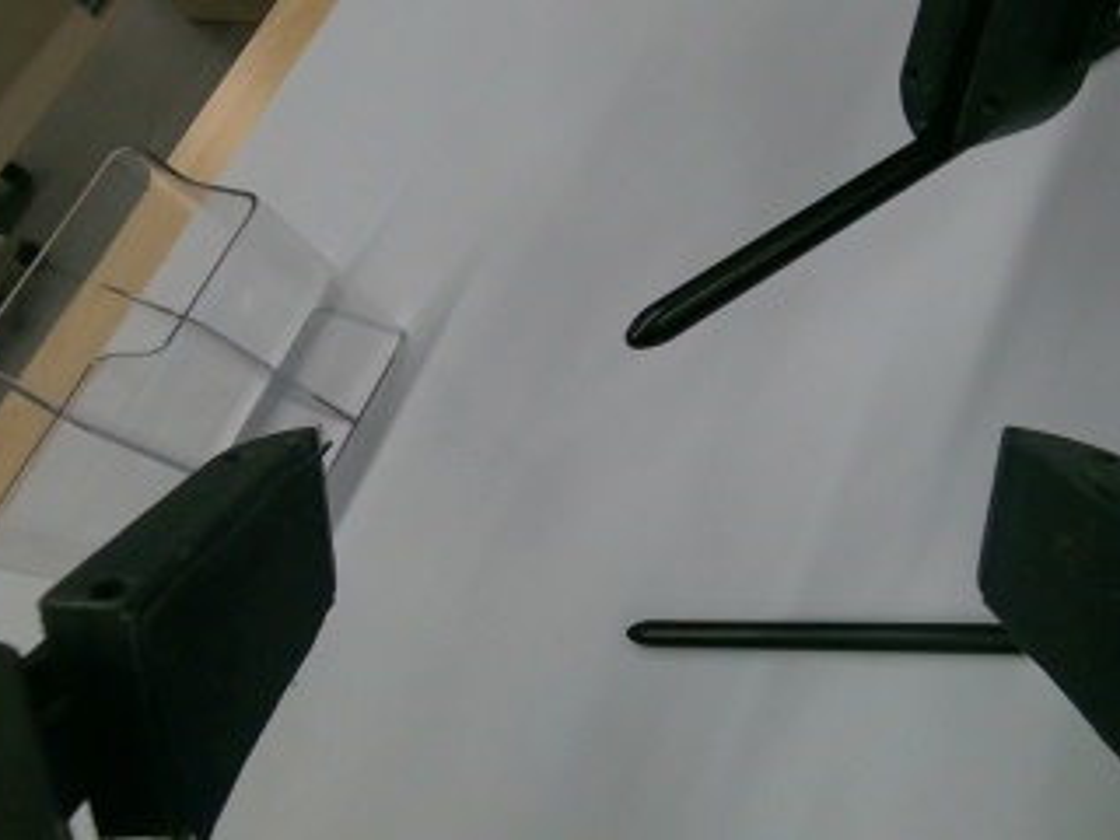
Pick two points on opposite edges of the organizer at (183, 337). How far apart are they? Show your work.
Real size ≈ 12.3 cm
Opposite edges: (32, 572), (282, 226)
Apparent size = √((282 − 32)² + (572 − 226)²) = 427 px
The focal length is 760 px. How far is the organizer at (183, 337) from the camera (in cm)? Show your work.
Depth = focal length × real size ÷ apparent size = 760 × 12.3 ÷ 427 = 21.9 cm
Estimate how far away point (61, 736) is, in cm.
5.9
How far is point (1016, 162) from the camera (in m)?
0.24
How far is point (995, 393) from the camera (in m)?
0.21
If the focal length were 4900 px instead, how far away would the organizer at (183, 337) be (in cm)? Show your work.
Depth = focal length × real size ÷ apparent size = 4900 × 12.3 ÷ 427 = 141.1 cm
